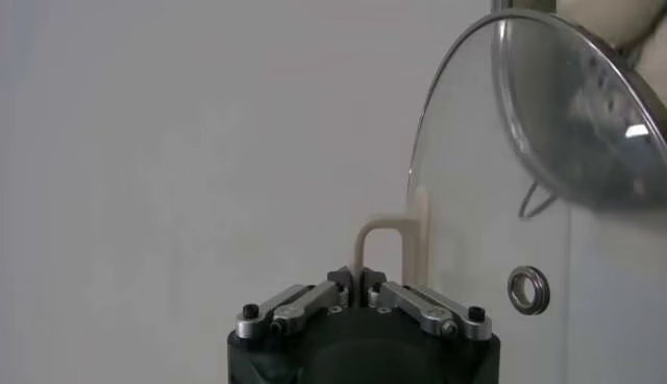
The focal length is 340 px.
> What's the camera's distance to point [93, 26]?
The z-distance from the camera to point [93, 26] is 505 millimetres.
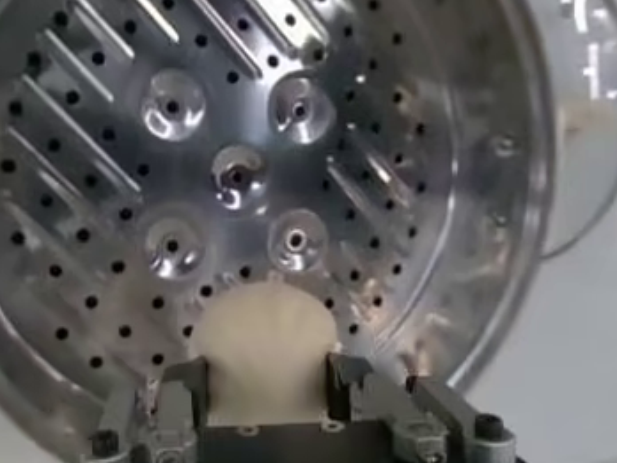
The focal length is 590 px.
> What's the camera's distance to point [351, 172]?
The z-distance from the camera to point [351, 172] is 345 millimetres.
